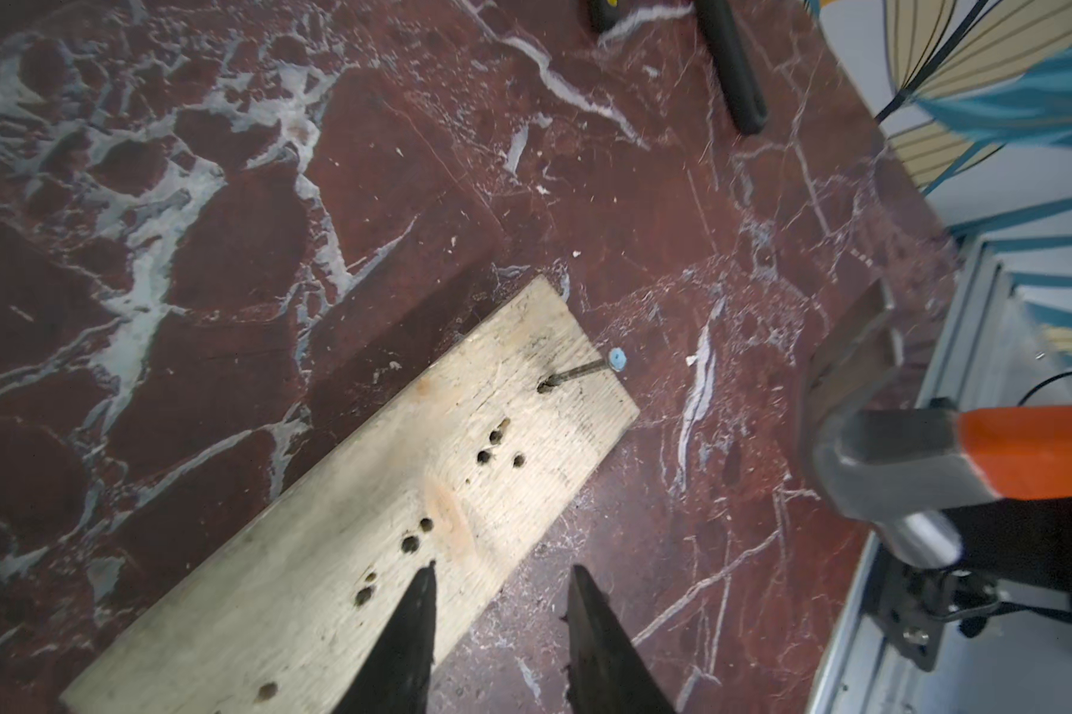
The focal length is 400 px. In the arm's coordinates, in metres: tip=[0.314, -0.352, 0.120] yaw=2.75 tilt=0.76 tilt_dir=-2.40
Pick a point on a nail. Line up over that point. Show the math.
Nail: pixel (586, 370)
Where the gripper would land: (439, 530)
Offset right in the picture ~ 0.064 m
Offset up in the picture ~ 0.060 m
Picture right, in the arm's axes = (cos(yaw), sin(yaw)) = (cos(2.75), sin(2.75)) = (-0.924, 0.382)
Picture up, in the arm's axes = (-sin(yaw), cos(yaw)) = (-0.382, -0.924)
Move = offset right * picture right + offset up * picture up = 0.064 * (-0.924, 0.382) + 0.060 * (-0.382, -0.924) = (-0.082, -0.031) m
Target = tip + move = (0.314, -0.352) + (-0.082, -0.031) = (0.232, -0.383) m
Length of the move = sqrt((-0.082)**2 + (-0.031)**2) = 0.088 m
Lined up before moving (within 0.02 m)? 0.088 >= 0.02, so no
